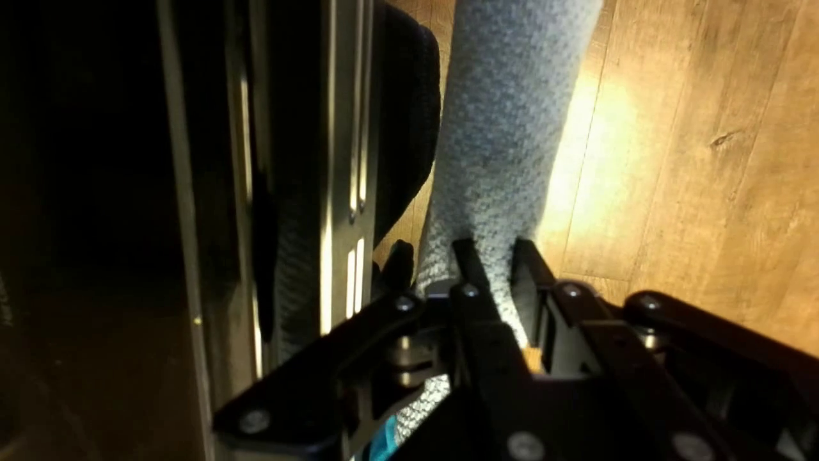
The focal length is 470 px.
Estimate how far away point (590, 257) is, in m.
1.041
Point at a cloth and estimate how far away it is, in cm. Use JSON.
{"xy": [521, 37], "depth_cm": 14.4}
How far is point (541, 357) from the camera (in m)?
0.145
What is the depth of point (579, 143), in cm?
96.5
